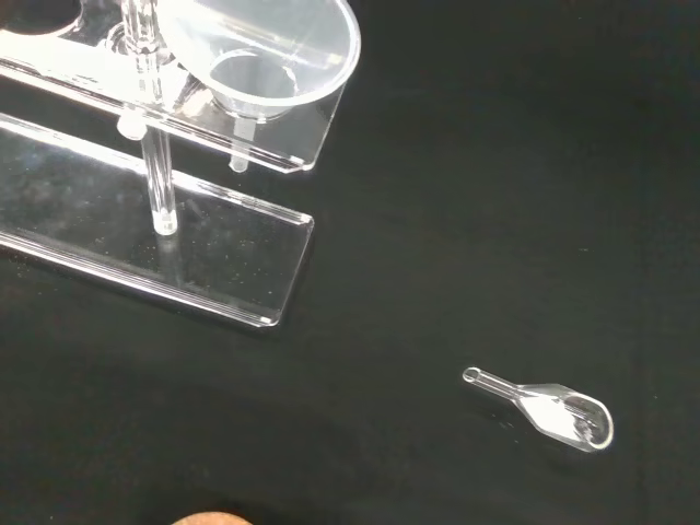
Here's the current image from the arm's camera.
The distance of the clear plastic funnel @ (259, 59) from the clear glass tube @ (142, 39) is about 0.057 m.
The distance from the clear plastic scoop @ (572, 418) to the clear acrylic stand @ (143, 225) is 0.330 m.
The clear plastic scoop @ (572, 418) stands 0.022 m high.
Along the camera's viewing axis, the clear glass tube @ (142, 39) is 0.329 m out.
